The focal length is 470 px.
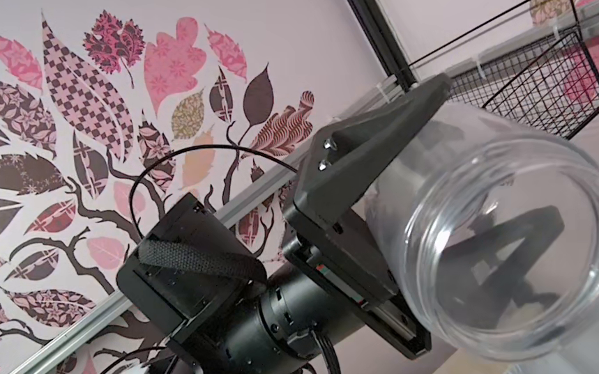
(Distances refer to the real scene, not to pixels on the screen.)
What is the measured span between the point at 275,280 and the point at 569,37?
434 millimetres

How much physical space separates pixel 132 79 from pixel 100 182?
0.15 m

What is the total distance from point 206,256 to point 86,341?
0.53 m

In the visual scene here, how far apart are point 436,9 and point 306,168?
1.874 ft

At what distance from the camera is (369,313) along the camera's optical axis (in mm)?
235

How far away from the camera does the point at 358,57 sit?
2.786 ft

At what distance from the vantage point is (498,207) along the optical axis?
17.3 centimetres

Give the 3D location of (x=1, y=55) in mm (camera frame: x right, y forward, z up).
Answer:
(-419, 705, 166)

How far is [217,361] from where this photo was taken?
11.30 inches

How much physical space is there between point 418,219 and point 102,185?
2.162ft

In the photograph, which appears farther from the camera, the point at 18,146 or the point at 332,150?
the point at 18,146

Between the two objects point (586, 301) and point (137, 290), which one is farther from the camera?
point (137, 290)

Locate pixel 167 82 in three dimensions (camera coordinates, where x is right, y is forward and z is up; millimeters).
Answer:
(-205, 765, 145)

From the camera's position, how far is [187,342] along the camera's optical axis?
285 mm

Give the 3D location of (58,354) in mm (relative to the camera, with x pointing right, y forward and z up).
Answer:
(-358, 685, -235)

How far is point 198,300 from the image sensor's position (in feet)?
0.91

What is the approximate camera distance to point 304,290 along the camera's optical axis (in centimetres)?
24.6

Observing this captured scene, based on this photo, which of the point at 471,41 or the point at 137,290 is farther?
the point at 471,41

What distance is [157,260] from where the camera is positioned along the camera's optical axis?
0.876 feet

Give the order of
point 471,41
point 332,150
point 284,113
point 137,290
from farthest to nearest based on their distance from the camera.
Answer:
point 284,113
point 471,41
point 137,290
point 332,150

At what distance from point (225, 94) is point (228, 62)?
0.05 metres

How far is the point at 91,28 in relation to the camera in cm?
73.7

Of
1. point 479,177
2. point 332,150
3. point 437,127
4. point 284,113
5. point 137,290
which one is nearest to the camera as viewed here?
point 479,177
